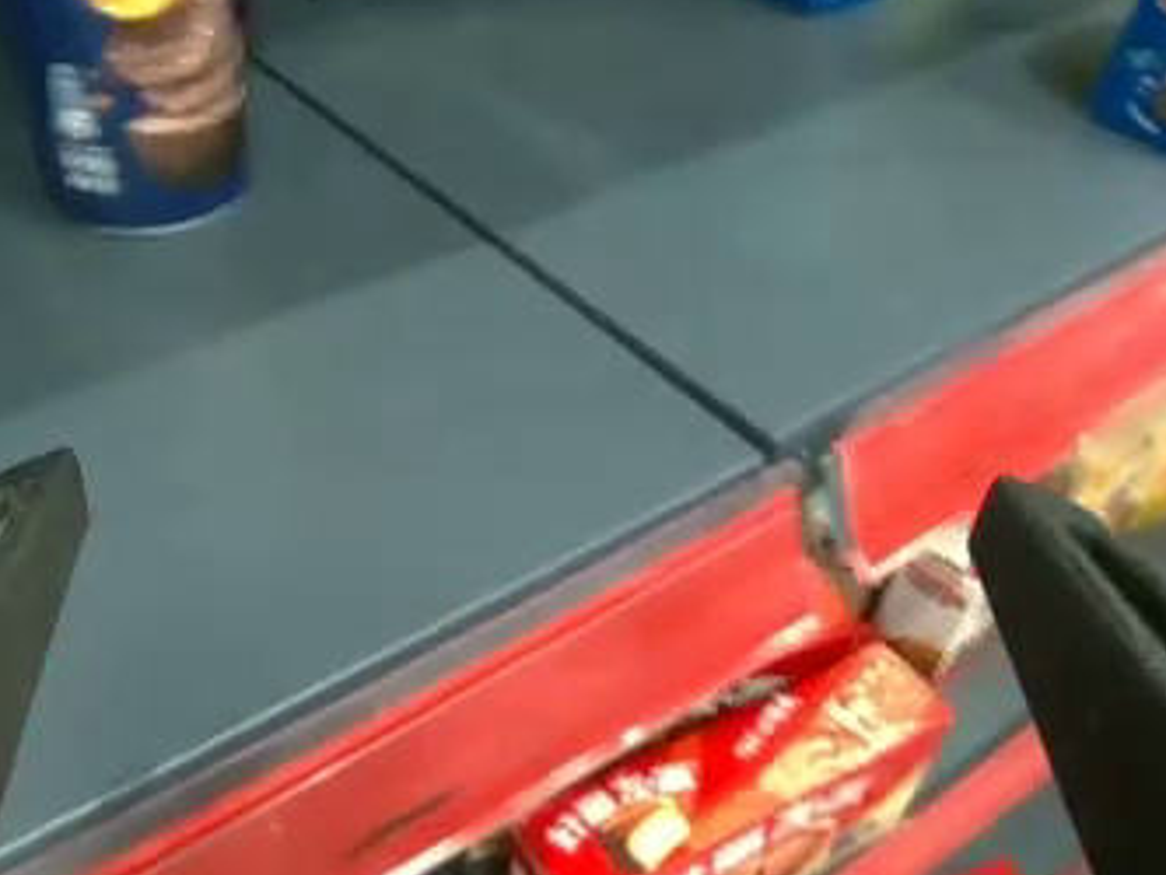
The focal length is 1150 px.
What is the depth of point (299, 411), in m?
0.280
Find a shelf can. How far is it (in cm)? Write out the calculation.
Location: (131, 82)
Endpoints: (26, 78), (246, 78)
Size in pixels = 246 - 26 = 220 px
Real size ~ 5.8 cm
Distance from the camera = focal length * real size / size in pixels = 1150 * 5.8 / 220 = 30.3 cm
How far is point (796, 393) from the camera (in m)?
0.286
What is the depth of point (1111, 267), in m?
0.327
